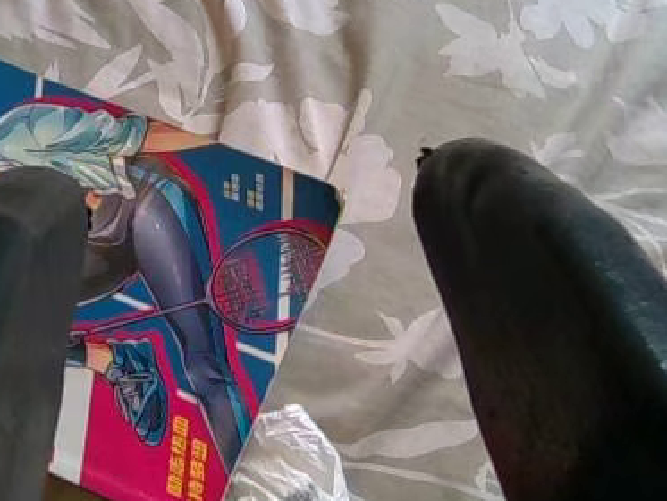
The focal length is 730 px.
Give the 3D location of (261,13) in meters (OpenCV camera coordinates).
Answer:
(-0.035, -0.114, 0.349)

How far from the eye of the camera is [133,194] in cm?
29.5

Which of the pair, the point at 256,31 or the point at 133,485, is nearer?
the point at 133,485

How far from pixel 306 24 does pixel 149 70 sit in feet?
0.260

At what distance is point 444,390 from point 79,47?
8.86 inches

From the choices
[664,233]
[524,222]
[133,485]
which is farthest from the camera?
[664,233]

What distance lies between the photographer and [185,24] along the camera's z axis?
0.340 m

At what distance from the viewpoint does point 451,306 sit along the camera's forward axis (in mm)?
95

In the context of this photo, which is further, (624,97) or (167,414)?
(624,97)

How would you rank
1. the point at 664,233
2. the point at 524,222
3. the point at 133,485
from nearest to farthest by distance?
the point at 524,222 < the point at 133,485 < the point at 664,233

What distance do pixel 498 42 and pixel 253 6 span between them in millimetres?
120

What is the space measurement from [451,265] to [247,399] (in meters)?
0.196

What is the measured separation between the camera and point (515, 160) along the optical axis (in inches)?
3.43

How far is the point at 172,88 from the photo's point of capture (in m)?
0.328

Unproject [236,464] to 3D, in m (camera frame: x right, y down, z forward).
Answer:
(-0.037, 0.080, 0.268)

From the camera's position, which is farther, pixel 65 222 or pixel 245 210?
pixel 245 210

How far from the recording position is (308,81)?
0.340 metres

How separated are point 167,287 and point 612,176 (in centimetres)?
21.0

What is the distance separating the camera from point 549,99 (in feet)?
1.170

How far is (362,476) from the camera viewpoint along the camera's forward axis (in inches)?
11.34

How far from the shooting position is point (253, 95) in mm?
332

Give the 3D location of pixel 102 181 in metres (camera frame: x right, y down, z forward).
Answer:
(-0.097, -0.029, 0.296)

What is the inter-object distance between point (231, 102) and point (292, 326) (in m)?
0.111
